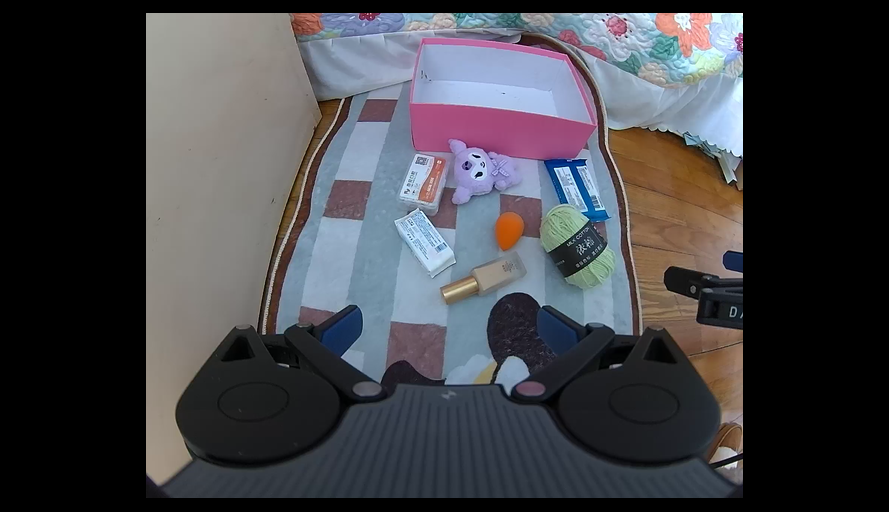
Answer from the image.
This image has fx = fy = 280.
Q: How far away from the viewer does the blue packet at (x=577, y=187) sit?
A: I'd say 420 mm.
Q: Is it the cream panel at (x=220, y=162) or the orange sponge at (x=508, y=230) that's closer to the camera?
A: It looks like the cream panel is nearer.
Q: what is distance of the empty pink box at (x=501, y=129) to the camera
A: Looks like 386 mm.
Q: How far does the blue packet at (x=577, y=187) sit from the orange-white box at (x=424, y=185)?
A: It's about 250 mm.
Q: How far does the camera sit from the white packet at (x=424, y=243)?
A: Close to 365 mm.
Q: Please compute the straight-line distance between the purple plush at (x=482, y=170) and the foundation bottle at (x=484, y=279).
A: About 162 mm apart.
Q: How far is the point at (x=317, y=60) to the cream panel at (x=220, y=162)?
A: Around 318 mm.
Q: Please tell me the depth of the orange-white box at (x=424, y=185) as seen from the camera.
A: The camera is 386 mm from the orange-white box at (x=424, y=185).
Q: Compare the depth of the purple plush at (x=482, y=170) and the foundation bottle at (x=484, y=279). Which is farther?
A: The purple plush, it's more distant.
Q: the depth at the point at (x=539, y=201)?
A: I'd estimate 426 mm.
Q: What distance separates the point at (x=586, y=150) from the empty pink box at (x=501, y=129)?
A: Just about 218 mm.
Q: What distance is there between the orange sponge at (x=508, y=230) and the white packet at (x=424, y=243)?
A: I get 114 mm.
